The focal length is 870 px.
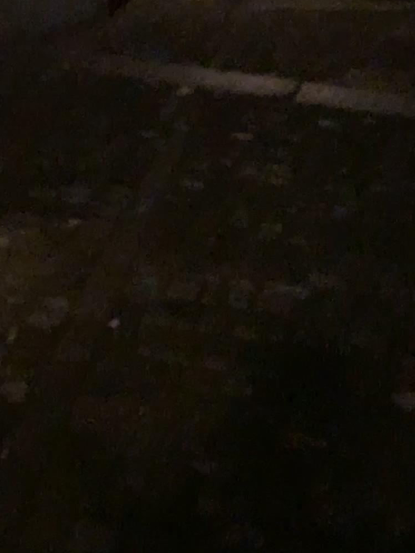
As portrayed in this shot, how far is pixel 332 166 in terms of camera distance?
3456mm

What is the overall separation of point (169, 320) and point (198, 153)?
4.28 feet

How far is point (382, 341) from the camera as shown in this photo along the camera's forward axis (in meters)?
2.32

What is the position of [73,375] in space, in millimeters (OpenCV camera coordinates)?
(-309, 225, 2053)

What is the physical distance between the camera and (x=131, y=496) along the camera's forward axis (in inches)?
68.4

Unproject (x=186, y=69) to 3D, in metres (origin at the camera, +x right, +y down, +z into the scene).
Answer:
(-0.11, -1.10, 4.57)

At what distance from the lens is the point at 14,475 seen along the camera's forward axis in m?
1.75

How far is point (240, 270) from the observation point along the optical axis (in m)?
2.59

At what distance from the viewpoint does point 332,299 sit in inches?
98.0

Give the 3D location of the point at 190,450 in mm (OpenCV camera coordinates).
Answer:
(-36, 356, 1869)

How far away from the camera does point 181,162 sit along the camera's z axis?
3.36 metres

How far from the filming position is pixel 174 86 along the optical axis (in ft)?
14.1

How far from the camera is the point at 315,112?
414cm
